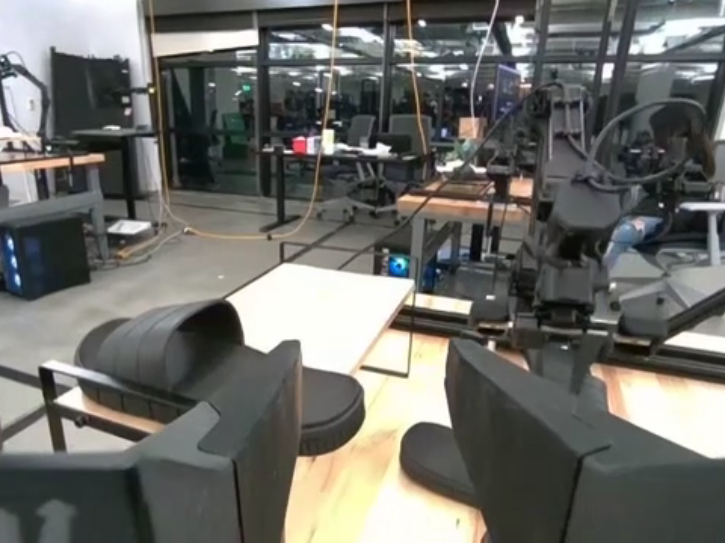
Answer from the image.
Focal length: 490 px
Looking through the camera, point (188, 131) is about 212.5 in away.
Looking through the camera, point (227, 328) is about 15.9 in away.
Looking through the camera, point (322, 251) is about 163.2 in away.
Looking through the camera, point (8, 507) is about 1.3 in away.
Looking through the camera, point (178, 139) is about 214.1 in away.
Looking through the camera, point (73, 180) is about 139.3 in away.
